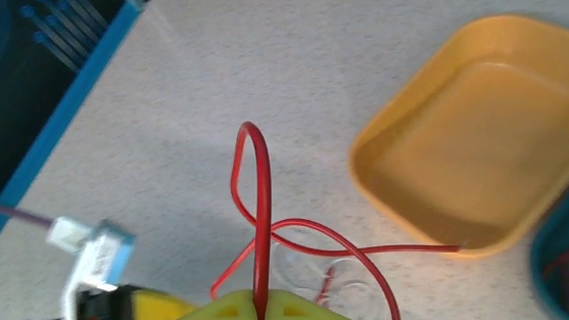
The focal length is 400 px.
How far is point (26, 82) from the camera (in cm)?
67.1
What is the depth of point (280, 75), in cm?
55.8
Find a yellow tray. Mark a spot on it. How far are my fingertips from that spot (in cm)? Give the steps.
Where the fingertips would meet: at (262, 313), depth ~ 9.3 cm
Yellow tray: at (470, 154), depth ~ 41.0 cm
Forward = object depth - fingertip depth = 41.0 - 9.3 = 31.7 cm
Right of the fingertips ~ 21.9 cm
Down from the fingertips ~ -4.5 cm
Straight-line distance = sqrt(forward**2 + right**2 + down**2) = sqrt(31.7**2 + 21.9**2 + (-4.5)**2) = 38.8 cm
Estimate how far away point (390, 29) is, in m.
0.53
